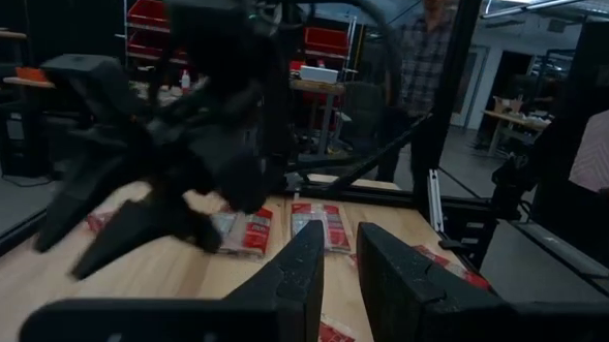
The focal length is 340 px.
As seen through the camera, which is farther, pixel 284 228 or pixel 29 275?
pixel 284 228

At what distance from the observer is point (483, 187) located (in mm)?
3607

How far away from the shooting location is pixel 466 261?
24.37 inches

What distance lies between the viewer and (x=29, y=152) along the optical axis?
2554mm

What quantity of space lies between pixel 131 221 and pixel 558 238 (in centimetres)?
353.0

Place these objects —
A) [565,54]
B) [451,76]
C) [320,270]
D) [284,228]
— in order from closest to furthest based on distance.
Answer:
[320,270] < [284,228] < [451,76] < [565,54]

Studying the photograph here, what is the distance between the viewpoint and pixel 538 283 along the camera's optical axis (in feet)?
7.154

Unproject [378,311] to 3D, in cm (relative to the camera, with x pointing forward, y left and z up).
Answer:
(8.2, -1.9, -3.5)

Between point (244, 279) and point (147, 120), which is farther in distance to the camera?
point (244, 279)

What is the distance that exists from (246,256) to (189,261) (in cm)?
8.6

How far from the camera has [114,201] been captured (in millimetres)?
653

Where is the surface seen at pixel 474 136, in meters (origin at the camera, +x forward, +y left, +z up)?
(5.002, -2.571, 0.516)

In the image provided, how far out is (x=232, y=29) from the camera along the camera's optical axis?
0.237 m

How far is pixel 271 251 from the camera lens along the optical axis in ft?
1.857

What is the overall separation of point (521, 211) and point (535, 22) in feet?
16.832

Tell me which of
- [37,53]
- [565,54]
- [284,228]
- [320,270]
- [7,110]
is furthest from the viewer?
[565,54]

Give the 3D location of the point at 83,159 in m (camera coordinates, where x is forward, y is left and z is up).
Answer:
(0.229, 0.149, 0.008)

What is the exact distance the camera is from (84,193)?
212 millimetres

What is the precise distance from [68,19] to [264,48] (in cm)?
416.3

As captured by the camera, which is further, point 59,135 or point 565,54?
point 565,54

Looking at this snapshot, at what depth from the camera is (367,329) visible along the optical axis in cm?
42.2

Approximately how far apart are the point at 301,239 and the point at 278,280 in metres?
0.023

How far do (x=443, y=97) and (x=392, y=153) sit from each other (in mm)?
167
